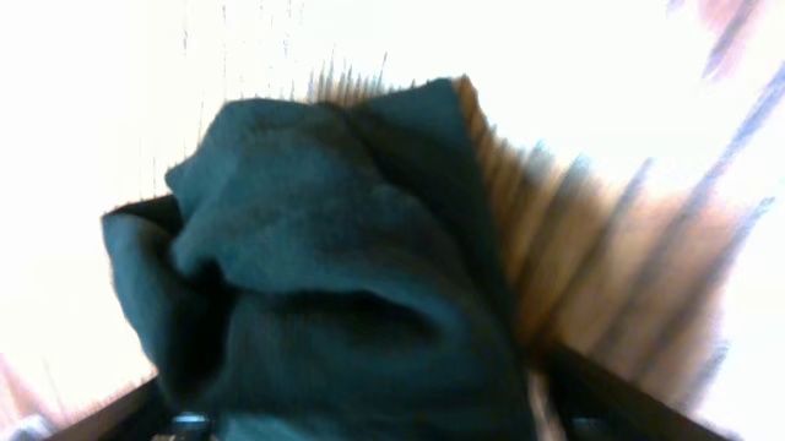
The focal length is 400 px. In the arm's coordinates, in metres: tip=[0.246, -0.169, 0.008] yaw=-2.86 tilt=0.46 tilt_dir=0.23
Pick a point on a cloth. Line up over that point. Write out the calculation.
Cloth: at (331, 256)
Going straight down, the gripper lands at: (424, 313)
Gap right in the image: about -0.005 m
Gap up in the image: about 0.034 m
Image right, in the arm's axes = (cos(yaw), sin(yaw)) = (cos(-2.86), sin(-2.86)) = (-0.961, -0.278)
Image up, in the arm's axes = (-sin(yaw), cos(yaw)) = (0.278, -0.961)
Move = gap right * image right + gap up * image up = -0.005 * (-0.961, -0.278) + 0.034 * (0.278, -0.961) = (0.014, -0.031) m
Goal = tip + move = (0.246, -0.169) + (0.014, -0.031) = (0.260, -0.200) m
Distance to move = sqrt(0.014^2 + (-0.031)^2) = 0.034 m
Lined up to begin with (within 0.02 m)? 0.034 >= 0.02, so no
